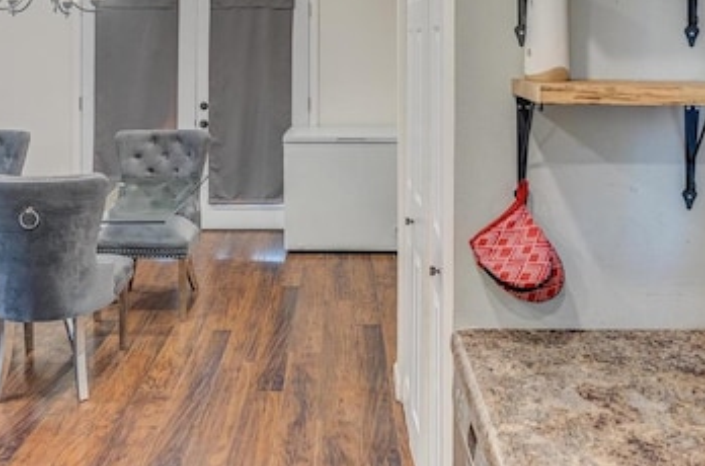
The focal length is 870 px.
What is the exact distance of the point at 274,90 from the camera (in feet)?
23.0

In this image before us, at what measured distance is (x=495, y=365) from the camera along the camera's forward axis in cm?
151

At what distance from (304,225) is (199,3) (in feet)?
6.76

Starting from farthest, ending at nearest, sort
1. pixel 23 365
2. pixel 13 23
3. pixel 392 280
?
pixel 13 23 > pixel 392 280 > pixel 23 365

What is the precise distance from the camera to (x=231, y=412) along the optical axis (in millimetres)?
3460

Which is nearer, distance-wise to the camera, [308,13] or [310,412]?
[310,412]

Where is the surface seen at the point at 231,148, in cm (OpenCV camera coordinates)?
(-99, -69, 704)

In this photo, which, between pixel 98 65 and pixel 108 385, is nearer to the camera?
pixel 108 385

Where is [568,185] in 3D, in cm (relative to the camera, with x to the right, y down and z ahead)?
(41, -9, 167)

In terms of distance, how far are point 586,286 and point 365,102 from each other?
5509 millimetres

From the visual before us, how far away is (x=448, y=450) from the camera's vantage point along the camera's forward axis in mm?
1948

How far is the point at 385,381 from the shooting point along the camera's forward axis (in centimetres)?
380

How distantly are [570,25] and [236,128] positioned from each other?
5.56 metres

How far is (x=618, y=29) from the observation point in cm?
164

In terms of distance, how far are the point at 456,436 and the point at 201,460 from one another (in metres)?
1.58

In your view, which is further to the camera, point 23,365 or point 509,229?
point 23,365

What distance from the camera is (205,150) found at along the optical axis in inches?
208

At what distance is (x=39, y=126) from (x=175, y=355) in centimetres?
358

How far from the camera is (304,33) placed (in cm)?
696

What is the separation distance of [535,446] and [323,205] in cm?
520

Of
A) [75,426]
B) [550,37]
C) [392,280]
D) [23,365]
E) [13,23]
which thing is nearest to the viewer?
[550,37]

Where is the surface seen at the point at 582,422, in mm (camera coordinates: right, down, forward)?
(328, 270, 1285)

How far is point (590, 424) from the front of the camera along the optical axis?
128 cm
